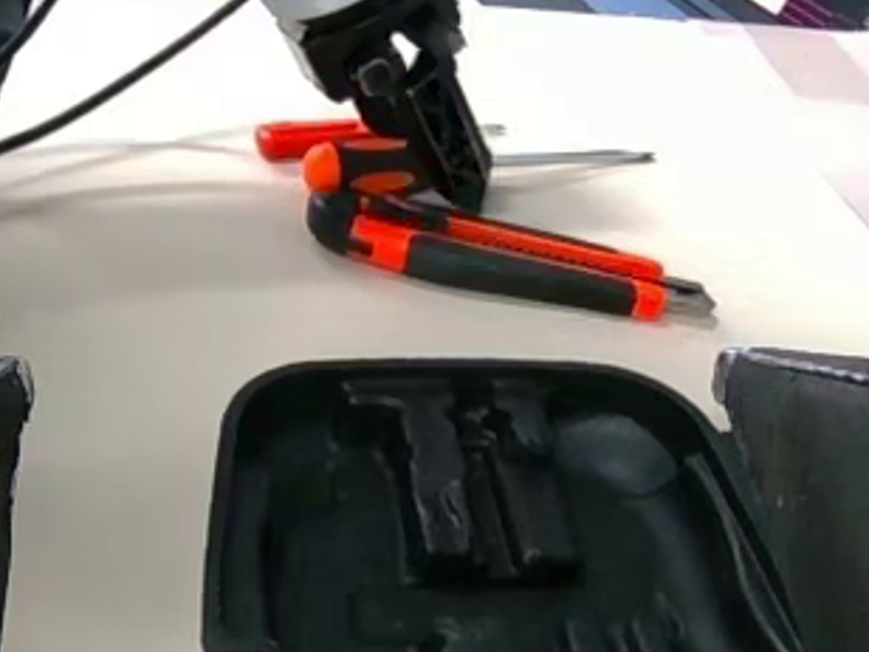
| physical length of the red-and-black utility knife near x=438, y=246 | 0.151 metres |
